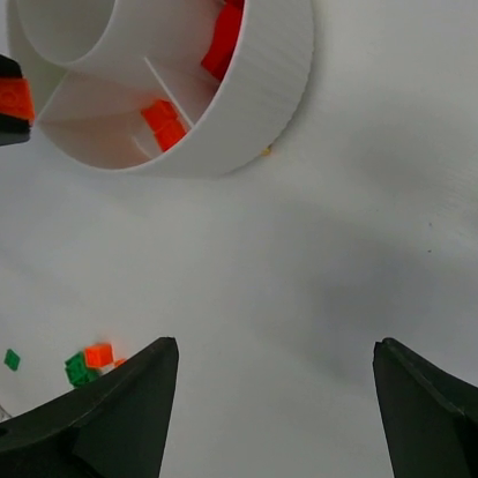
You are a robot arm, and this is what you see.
Question: Which side should I shove the orange brick @ (6, 95) from, left or right, so it slides out of the frame across the closer side edge?
Answer: right

Question: For the green square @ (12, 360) to be deleted by the crop, which half of the frame should be trimmed off, left or right?
Answer: left

Question: If the camera pans left, will the green square drift toward the middle of the frame?
Answer: yes

Question: Moving straight from the camera at a steady speed, which of the orange brick @ (6, 95) or the green square would be reached later?
Answer: the green square

